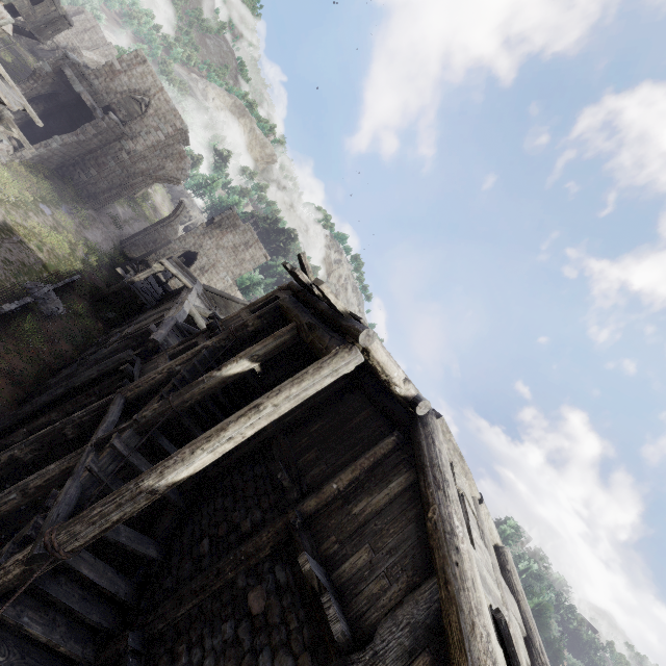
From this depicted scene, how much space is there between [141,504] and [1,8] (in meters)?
15.4

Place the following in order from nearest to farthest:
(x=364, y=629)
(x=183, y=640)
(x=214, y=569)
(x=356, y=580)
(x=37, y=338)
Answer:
(x=364, y=629), (x=356, y=580), (x=183, y=640), (x=214, y=569), (x=37, y=338)

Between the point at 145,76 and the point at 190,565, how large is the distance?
114 ft

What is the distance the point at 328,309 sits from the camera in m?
6.77

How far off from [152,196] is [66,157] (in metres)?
30.8

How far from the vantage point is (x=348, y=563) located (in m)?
4.87

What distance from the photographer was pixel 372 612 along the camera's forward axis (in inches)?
166

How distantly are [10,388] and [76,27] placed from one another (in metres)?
72.1

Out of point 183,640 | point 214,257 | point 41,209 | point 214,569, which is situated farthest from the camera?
point 214,257

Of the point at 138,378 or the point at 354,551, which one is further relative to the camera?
the point at 138,378

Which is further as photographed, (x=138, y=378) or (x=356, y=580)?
(x=138, y=378)

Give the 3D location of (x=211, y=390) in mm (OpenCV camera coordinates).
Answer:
(-2591, 1234, 7117)

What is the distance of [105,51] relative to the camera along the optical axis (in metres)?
54.9

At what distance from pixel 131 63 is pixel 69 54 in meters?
7.11

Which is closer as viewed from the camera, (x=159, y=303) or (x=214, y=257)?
(x=159, y=303)

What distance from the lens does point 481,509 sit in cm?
733

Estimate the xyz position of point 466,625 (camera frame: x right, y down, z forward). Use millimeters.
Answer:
(1452, 3180, 3615)

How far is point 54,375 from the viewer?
545 inches

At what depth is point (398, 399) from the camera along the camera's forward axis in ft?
20.7

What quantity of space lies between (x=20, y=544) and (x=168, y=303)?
16925 millimetres

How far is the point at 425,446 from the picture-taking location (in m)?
5.72

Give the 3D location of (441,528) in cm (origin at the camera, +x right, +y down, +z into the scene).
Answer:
(148, 265, 453)

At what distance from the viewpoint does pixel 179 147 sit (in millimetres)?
29281
